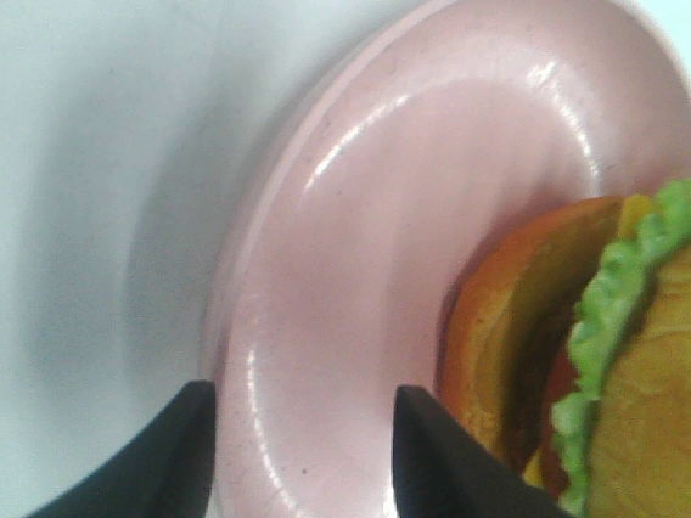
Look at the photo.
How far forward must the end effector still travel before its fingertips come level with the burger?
30 millimetres
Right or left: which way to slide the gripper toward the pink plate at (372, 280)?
Right
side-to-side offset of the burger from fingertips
Right: 69 millimetres
